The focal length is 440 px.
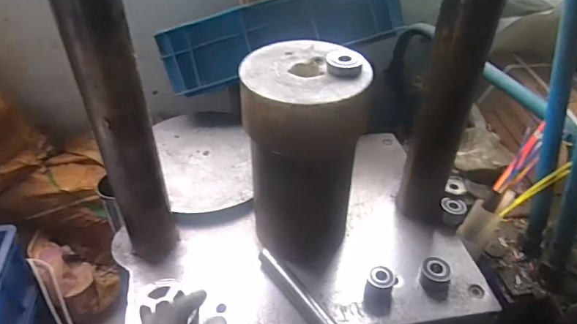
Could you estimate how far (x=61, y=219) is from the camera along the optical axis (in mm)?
990

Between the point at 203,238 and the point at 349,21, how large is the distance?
18.07 inches

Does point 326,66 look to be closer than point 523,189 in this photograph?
Yes

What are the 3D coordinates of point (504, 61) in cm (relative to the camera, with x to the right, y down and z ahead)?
(56.9, -26.4, 118.5)

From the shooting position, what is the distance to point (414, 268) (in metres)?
0.61

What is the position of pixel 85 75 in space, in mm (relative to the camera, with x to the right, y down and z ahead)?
(-203, -86, 440)

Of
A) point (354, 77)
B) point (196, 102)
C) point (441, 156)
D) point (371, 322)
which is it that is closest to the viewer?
point (354, 77)

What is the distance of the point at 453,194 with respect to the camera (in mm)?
672

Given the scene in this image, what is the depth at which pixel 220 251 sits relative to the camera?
63.2cm

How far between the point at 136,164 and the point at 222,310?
21.1 cm

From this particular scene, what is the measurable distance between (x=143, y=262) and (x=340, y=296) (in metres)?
0.27

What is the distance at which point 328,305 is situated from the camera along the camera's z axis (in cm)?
55.9

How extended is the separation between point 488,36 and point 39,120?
1004mm

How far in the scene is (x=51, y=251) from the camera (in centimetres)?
101.0

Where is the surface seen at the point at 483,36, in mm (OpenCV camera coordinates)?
(216, -139, 497)

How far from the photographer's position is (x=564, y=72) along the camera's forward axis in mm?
591

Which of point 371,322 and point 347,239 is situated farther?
point 347,239

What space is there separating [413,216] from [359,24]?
0.36 metres

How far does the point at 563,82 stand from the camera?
59.7cm

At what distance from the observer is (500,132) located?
3.874ft

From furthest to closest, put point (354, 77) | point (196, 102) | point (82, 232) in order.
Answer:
point (196, 102) → point (82, 232) → point (354, 77)

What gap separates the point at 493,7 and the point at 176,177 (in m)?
0.50

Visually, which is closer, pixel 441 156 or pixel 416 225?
pixel 441 156
